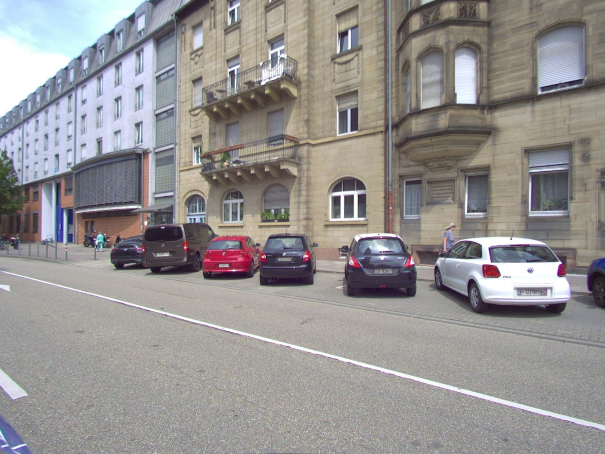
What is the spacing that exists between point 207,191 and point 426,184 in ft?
44.4

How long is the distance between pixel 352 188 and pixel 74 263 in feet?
49.7

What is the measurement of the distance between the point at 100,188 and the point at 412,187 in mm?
26202

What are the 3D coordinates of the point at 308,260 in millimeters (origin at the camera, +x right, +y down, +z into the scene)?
(170, 932, 10880)

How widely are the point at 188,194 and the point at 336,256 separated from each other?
468 inches

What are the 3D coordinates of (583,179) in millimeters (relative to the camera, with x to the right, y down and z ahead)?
(8227, -1350, 11397)

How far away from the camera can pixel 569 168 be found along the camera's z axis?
39.3 feet

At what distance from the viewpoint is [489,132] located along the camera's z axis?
1297cm

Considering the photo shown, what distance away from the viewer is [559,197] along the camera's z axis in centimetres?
1239

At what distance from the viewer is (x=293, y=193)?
17884 millimetres

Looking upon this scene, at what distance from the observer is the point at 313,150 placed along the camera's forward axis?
17.7 m

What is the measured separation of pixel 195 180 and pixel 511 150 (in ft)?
57.4

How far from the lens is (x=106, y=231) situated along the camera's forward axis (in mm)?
31804

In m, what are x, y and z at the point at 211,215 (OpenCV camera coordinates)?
(-5.33, -0.62, 21.89)

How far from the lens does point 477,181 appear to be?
1386cm

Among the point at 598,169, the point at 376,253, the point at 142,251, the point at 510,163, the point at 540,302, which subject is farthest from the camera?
the point at 142,251

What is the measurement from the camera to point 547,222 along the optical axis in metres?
11.9

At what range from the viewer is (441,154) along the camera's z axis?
13444mm

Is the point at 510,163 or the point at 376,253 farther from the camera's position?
the point at 510,163

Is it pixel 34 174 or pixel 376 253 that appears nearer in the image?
pixel 376 253

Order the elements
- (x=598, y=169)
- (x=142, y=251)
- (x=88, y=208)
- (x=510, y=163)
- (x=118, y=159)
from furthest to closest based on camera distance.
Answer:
(x=88, y=208) → (x=118, y=159) → (x=142, y=251) → (x=510, y=163) → (x=598, y=169)

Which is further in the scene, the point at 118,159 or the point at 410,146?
the point at 118,159

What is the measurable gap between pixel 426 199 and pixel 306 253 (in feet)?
19.6
